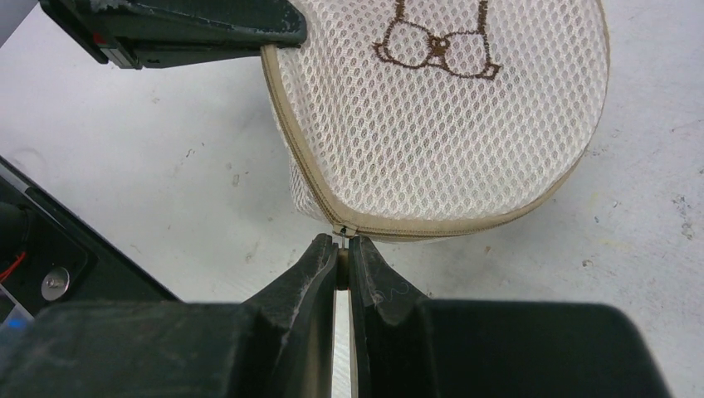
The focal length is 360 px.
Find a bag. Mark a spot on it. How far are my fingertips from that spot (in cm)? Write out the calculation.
Where the fingertips would meet: pixel (342, 242), depth: about 14.9 cm
Bag: pixel (438, 94), depth: about 15.1 cm
Ahead = object depth - fingertip depth = 15.1 - 14.9 = 0.2 cm
Right of the fingertips: about 4.1 cm
Down from the fingertips: about -6.2 cm
Distance = sqrt(ahead^2 + right^2 + down^2) = sqrt(0.2^2 + 4.1^2 + (-6.2)^2) = 7.4 cm
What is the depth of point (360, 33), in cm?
15.5
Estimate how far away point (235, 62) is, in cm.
36.3
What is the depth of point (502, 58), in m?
0.15
